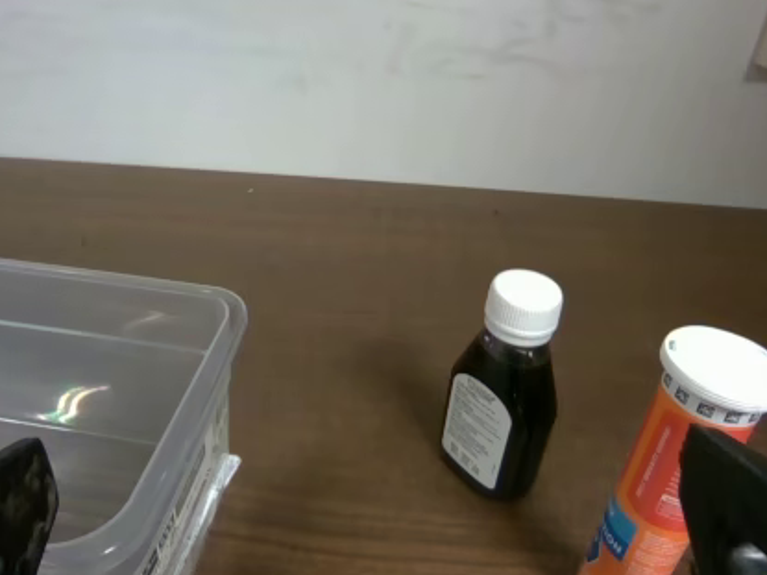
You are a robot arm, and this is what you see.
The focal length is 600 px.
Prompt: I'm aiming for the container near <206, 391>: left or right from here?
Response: left

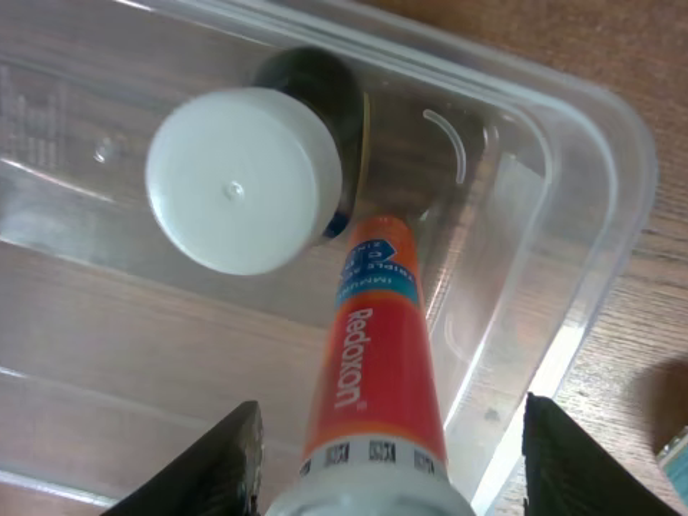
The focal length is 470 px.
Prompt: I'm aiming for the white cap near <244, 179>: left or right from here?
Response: left

